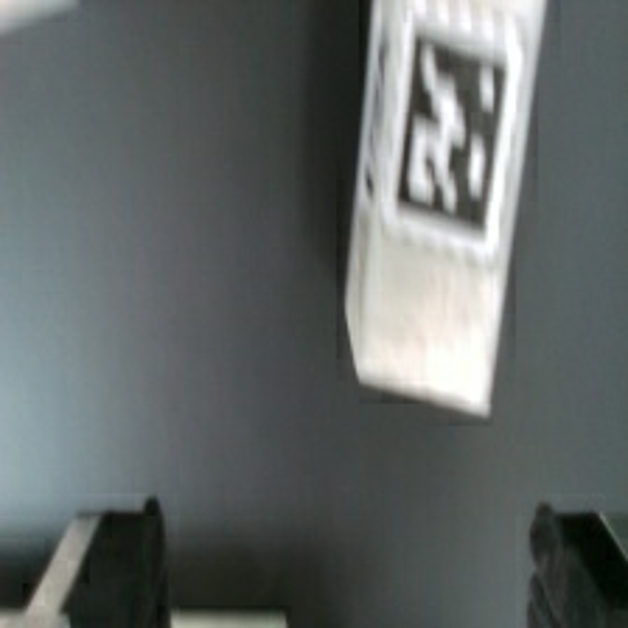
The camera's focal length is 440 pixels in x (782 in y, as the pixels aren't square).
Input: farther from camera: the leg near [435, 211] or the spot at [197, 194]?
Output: the spot at [197, 194]
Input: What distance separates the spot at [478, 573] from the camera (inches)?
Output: 5.4 in
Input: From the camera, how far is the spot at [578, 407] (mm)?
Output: 133 mm
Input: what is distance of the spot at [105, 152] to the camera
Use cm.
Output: 12.3 cm
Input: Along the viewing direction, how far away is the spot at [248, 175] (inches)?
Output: 4.9 in
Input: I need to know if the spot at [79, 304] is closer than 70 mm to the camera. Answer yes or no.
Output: no
